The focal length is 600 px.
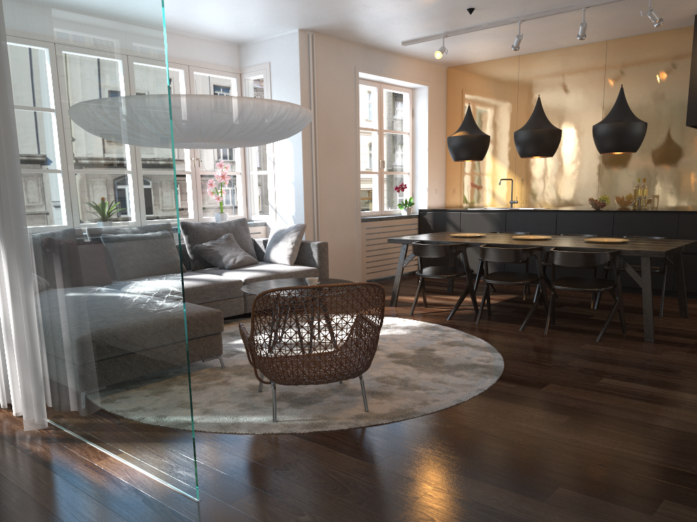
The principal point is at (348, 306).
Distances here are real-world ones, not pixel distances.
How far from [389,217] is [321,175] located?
1.34 metres

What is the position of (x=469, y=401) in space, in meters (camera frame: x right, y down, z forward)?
(0.67, 0.52, 3.30)

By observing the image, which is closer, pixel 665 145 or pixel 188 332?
pixel 188 332

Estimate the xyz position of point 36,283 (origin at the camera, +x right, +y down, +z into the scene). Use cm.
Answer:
(-153, -11, 295)

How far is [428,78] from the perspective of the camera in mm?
7975

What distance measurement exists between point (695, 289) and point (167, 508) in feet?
18.8

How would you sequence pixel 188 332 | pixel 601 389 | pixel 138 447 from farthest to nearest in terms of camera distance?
pixel 188 332, pixel 601 389, pixel 138 447

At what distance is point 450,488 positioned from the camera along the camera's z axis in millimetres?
2342

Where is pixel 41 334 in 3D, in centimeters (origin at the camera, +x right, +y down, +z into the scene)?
(-153, 14, 300)

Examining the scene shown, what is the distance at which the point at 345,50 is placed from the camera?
22.1ft

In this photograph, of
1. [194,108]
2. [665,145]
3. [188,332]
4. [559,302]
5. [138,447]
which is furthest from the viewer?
[665,145]

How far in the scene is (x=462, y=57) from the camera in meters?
7.65

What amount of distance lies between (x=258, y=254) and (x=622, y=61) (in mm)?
4650

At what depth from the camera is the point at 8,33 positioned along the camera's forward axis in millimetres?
2722

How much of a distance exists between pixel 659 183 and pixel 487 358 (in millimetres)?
4098

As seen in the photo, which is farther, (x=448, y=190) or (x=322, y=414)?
(x=448, y=190)

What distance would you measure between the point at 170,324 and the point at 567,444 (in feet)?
5.94

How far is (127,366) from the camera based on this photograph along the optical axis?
247 centimetres

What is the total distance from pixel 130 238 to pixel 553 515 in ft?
6.11

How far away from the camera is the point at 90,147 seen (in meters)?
2.39

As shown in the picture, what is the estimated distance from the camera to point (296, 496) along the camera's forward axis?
2301 mm

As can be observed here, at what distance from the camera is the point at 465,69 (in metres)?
8.10

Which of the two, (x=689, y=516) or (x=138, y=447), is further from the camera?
(x=138, y=447)
